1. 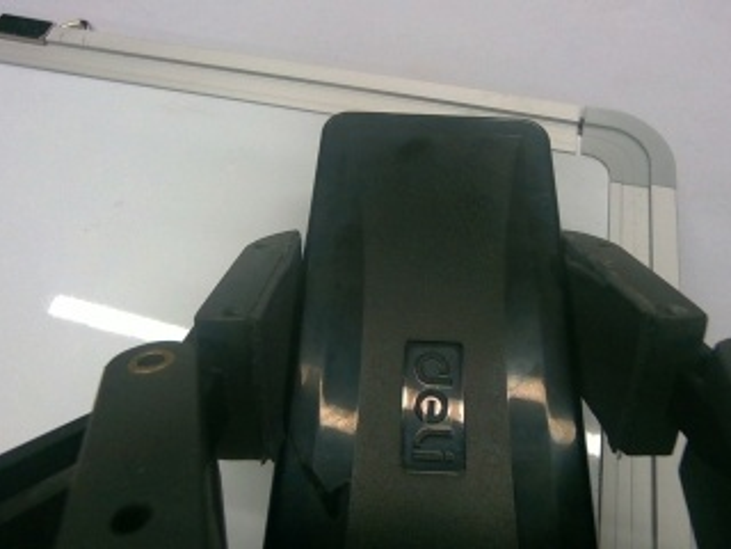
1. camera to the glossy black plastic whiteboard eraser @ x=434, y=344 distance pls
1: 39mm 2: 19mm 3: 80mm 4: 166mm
3: 80mm
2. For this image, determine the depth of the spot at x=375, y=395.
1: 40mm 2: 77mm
2: 77mm
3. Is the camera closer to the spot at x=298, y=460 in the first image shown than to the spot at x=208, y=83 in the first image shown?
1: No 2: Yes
2: Yes
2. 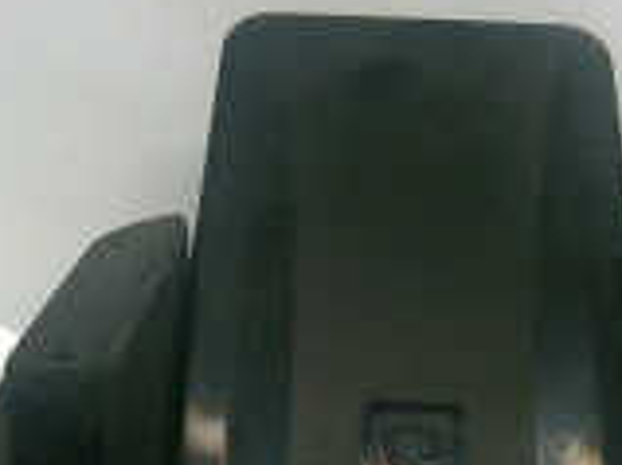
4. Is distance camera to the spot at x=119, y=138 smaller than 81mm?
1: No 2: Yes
1: No
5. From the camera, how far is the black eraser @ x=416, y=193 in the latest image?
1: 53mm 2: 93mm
2: 93mm
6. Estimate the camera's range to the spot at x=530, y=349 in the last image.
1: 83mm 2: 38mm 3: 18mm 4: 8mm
1: 83mm
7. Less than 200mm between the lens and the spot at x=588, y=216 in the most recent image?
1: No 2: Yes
2: Yes
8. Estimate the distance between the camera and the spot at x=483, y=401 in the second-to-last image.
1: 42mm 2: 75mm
2: 75mm
